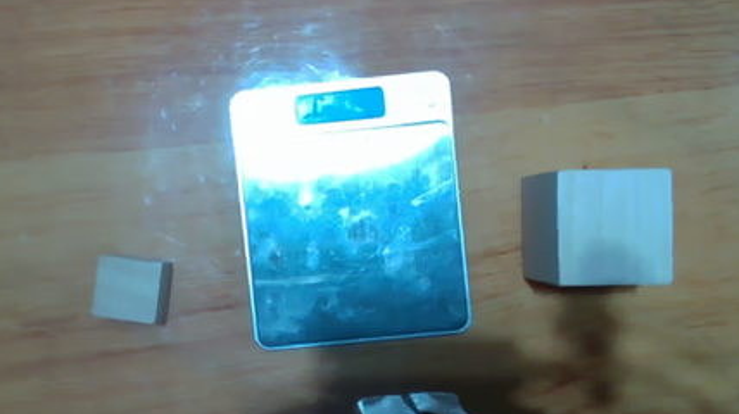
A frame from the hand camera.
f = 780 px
**Perspective aside, which is smaller, the block at (598,211) or the scale at (344,142)?**
the block

**Tell me the move, in the camera's own directions (left/right, up/down, forward/back), that brings the scale at (344,142) to where the block at (598,211) is. Use cm.**
11 cm right; 3 cm down; 4 cm back

